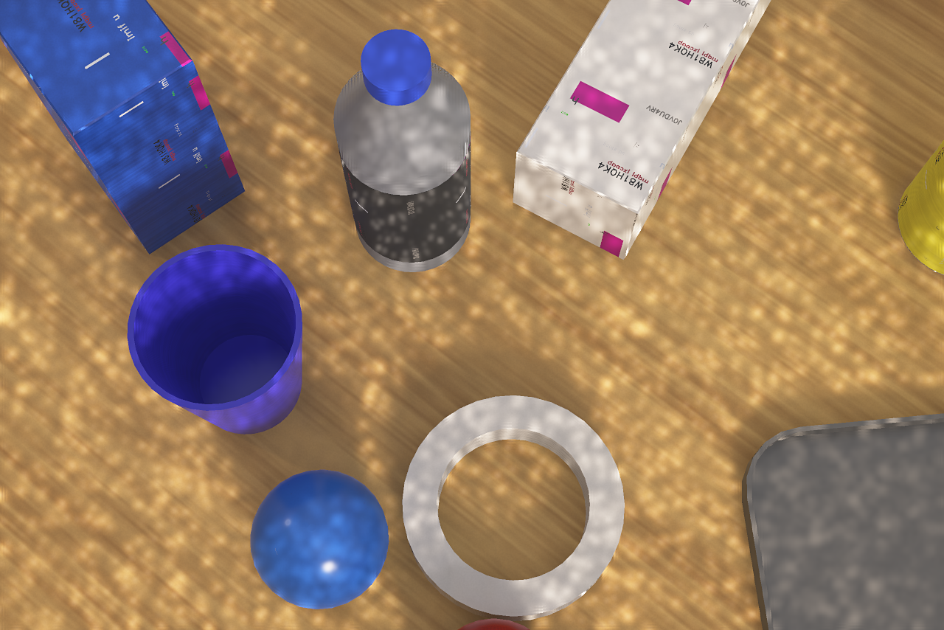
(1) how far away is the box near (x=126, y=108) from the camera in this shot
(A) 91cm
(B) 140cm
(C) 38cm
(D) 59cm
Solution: D
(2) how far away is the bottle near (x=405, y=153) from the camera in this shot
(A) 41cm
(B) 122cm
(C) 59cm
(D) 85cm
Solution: C
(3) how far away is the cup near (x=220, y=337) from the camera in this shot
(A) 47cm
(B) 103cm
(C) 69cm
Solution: C
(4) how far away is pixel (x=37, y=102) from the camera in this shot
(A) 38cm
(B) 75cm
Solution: B
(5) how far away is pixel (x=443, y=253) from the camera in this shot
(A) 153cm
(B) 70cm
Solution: B
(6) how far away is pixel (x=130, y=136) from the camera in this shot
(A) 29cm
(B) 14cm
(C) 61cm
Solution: C
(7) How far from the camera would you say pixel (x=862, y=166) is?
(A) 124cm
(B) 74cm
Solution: B
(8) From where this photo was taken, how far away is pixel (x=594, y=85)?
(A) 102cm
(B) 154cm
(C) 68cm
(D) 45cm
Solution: C
